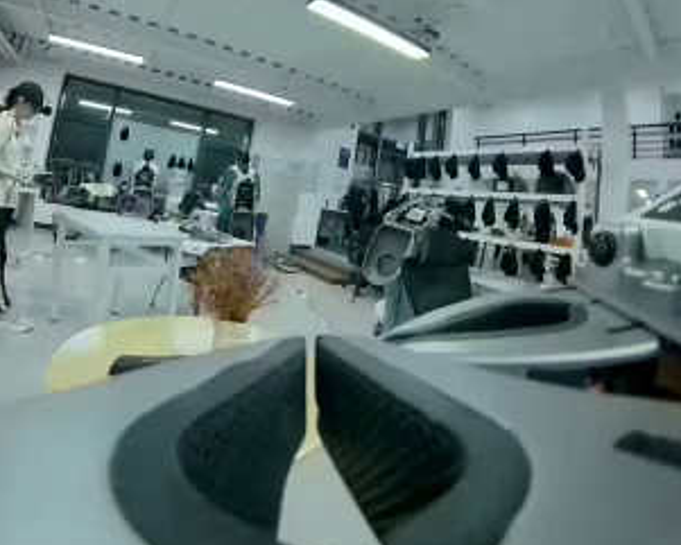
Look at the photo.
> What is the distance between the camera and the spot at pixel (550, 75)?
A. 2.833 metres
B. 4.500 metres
A
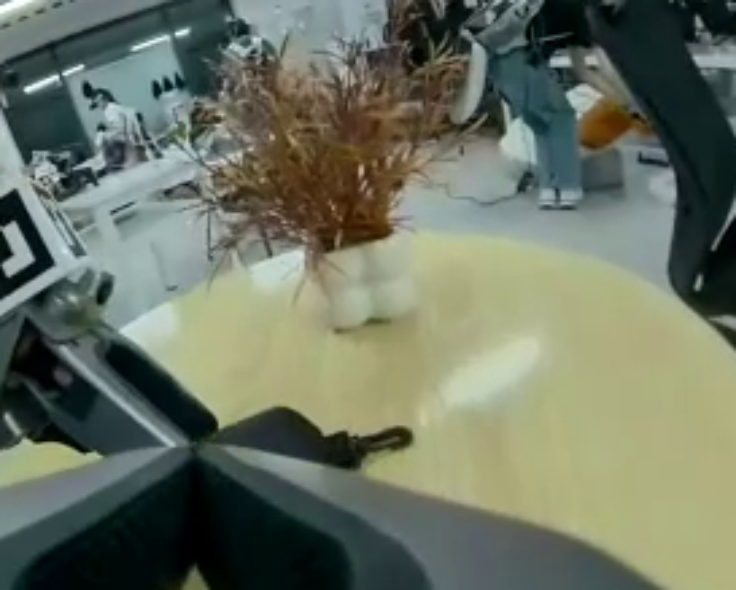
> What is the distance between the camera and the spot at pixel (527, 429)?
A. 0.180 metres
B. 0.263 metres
B
